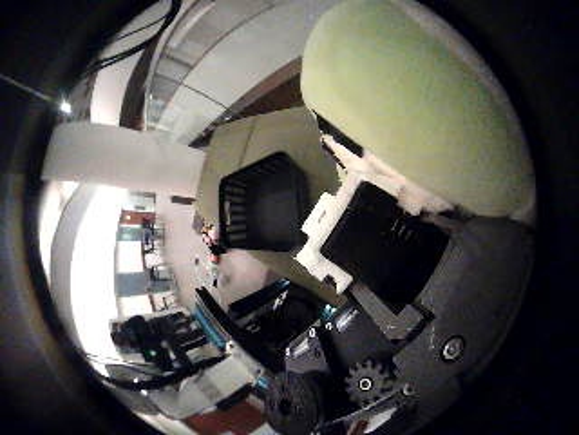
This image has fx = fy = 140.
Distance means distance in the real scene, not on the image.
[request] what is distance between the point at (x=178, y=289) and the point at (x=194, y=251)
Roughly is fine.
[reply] 2.21 metres.
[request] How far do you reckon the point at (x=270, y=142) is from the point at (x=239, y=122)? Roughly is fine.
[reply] 0.41 metres.
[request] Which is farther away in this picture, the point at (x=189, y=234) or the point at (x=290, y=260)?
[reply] The point at (x=189, y=234).
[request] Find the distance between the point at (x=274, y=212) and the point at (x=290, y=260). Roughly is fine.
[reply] 0.20 metres.
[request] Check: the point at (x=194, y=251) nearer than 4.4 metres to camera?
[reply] Yes.
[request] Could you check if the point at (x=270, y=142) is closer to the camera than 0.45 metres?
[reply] No.
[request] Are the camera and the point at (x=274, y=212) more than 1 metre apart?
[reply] No.
